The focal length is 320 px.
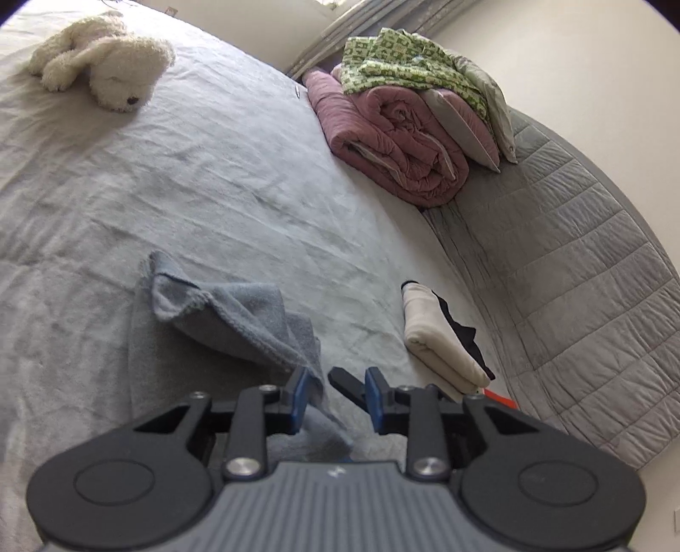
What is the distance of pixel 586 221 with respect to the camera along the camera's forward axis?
2.421 feet

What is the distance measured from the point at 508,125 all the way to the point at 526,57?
2.795ft

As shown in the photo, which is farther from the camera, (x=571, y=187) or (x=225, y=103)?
(x=571, y=187)

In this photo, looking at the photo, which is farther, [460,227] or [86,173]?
[460,227]

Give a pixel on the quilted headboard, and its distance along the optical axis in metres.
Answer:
(587, 276), 0.689 metres

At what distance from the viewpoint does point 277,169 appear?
0.55 m

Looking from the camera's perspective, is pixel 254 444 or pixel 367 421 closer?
pixel 254 444

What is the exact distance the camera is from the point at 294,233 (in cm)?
46.2

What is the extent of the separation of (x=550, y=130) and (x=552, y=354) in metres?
0.89

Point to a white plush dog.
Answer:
(106, 64)

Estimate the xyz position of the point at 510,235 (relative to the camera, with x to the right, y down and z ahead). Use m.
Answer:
(0.550, -0.202, 0.879)

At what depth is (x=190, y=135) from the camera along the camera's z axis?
0.41 meters

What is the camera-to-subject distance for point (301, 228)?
0.48 meters

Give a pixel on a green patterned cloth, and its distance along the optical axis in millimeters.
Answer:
(408,64), 820 millimeters

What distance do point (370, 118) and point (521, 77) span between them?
3.496 ft

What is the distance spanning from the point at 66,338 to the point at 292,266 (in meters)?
0.29

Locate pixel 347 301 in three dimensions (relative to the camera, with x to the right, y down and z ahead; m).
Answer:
(0.018, 0.002, 0.452)

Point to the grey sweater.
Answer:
(238, 323)

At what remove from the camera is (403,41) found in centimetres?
84.2

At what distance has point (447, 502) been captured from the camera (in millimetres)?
50

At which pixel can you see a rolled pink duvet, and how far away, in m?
[391, 140], 0.860 m

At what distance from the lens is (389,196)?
953 mm

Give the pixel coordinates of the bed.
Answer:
(213, 191)
